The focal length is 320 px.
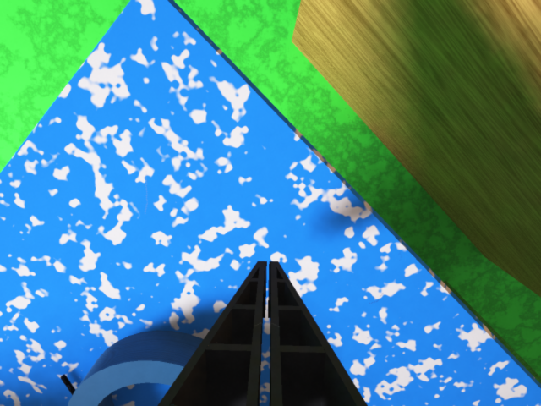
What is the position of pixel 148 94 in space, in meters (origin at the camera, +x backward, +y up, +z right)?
(-0.154, 0.052, -0.059)

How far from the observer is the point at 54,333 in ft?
0.64

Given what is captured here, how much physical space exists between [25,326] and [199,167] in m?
0.15

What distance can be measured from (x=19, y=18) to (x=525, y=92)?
111.1 centimetres

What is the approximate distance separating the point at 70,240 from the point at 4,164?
1038 mm

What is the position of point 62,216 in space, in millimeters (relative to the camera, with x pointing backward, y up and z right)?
(-173, -8, -112)

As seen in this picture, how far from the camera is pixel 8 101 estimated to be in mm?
898

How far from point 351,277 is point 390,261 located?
2.3 cm

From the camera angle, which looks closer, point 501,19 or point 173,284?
point 173,284

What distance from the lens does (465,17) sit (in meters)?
0.24

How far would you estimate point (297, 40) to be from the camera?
0.77 meters

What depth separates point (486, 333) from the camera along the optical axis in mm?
190

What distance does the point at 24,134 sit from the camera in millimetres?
924

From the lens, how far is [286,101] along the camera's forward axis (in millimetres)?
886

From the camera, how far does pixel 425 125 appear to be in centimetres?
50.3

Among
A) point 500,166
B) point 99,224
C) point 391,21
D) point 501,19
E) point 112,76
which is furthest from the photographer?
point 500,166

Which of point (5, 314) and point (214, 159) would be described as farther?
point (5, 314)

